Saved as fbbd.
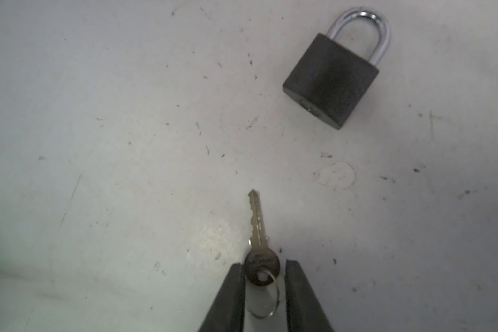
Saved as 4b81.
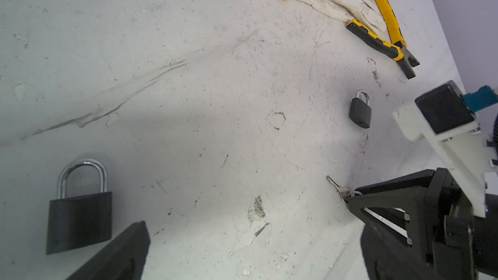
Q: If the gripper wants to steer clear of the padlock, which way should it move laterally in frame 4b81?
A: Right.
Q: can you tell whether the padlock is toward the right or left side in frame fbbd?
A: Right.
